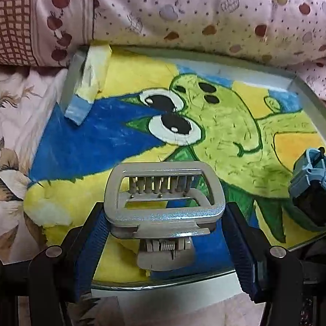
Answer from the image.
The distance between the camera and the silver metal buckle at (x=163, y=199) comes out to 123 mm.
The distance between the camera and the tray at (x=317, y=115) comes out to 294 mm.
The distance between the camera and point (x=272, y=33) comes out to 223 mm.
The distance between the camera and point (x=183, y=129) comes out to 228 mm.
